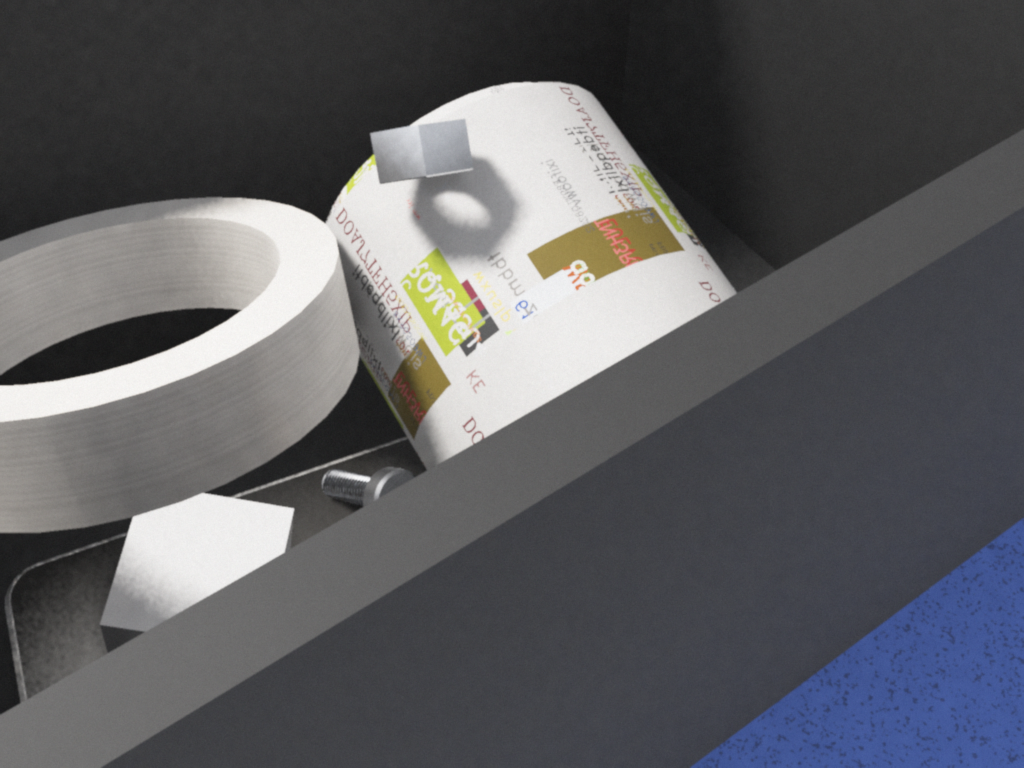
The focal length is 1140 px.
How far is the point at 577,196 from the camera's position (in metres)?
0.24

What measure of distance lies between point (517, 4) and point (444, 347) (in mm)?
144

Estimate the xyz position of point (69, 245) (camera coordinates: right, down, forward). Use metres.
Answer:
(-0.105, -0.033, 0.268)

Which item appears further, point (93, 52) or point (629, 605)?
point (93, 52)

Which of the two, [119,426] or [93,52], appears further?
[93,52]

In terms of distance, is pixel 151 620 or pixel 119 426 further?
pixel 151 620

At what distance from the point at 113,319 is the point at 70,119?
5.0 centimetres

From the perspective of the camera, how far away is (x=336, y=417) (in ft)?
1.10

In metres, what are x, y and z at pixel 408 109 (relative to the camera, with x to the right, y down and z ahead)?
(-0.031, -0.082, 0.341)

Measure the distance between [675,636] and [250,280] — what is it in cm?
13.7

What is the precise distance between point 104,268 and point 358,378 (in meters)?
0.09

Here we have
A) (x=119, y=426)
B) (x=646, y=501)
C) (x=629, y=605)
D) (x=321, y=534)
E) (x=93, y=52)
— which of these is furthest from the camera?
(x=93, y=52)

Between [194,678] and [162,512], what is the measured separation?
0.510 feet

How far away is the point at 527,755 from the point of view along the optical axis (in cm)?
18.6

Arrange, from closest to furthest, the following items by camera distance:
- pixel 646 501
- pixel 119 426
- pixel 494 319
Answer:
pixel 646 501, pixel 119 426, pixel 494 319

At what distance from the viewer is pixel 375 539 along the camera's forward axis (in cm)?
12.0

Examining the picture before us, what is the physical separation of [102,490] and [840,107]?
8.53 inches

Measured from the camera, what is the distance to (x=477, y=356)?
237mm

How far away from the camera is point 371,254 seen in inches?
9.88

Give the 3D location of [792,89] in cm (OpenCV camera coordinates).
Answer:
(8.0, -8.4, 32.3)

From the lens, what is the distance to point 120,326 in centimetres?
33.1

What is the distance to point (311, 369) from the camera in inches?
8.79

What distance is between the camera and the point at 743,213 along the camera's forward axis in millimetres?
370
